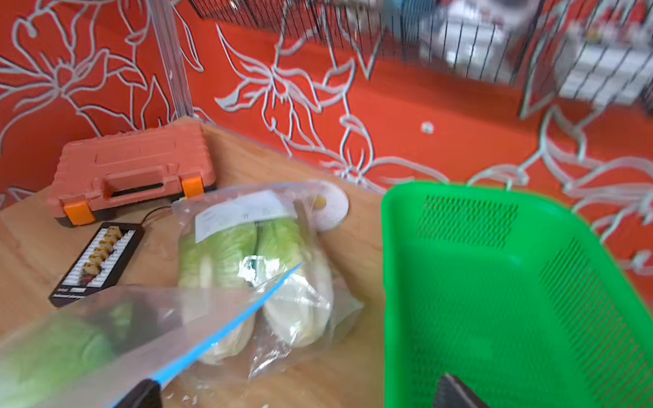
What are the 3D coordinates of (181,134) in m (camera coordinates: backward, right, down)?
(-0.640, -0.299, -0.133)

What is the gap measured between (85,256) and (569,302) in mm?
675

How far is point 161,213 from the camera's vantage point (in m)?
0.555

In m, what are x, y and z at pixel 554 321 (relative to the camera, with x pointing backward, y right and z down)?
(-0.446, 0.298, 0.145)

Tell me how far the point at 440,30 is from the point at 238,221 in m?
0.308

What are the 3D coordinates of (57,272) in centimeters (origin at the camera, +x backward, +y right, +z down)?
(-44.9, -40.7, 9.7)

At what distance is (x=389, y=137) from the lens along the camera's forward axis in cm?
59.9

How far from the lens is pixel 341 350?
403 millimetres

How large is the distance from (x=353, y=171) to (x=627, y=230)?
43.4cm

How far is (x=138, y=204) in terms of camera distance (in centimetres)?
55.6

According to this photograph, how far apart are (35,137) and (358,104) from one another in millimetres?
630

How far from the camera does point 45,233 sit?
50.3cm

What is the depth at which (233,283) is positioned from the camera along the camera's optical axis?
1.178 feet

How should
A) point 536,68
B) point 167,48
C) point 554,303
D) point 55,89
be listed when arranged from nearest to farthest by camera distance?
point 536,68
point 554,303
point 55,89
point 167,48

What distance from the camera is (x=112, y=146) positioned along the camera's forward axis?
0.592m

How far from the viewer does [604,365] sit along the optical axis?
37.6 centimetres

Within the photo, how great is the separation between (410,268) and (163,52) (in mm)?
730

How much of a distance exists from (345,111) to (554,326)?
0.444m

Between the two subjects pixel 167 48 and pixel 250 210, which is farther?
pixel 167 48

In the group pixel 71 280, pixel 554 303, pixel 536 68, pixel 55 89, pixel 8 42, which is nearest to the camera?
pixel 536 68

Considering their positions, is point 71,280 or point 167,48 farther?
point 167,48

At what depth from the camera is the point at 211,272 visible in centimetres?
36.3

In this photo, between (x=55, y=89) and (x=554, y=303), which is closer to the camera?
(x=554, y=303)
